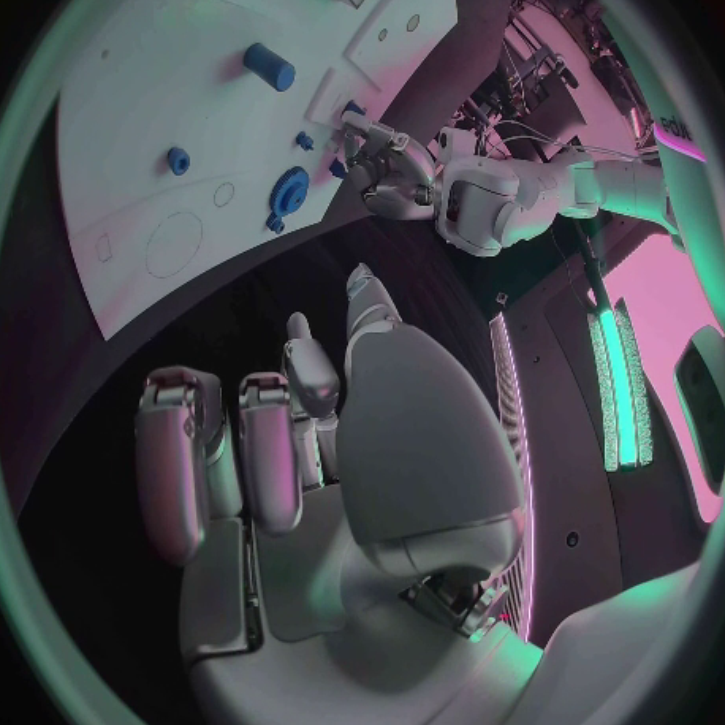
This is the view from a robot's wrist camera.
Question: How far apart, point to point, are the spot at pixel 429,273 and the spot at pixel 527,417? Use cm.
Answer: That's roughly 130.2 cm.

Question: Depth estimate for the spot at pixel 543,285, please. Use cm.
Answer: It's roughly 208.7 cm from the lens.

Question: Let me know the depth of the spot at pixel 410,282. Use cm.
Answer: About 143.4 cm from the camera.

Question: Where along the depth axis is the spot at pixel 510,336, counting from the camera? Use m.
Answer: 2.144 m from the camera.

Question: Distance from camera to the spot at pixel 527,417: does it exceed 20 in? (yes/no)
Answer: yes

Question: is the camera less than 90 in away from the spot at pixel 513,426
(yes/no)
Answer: yes

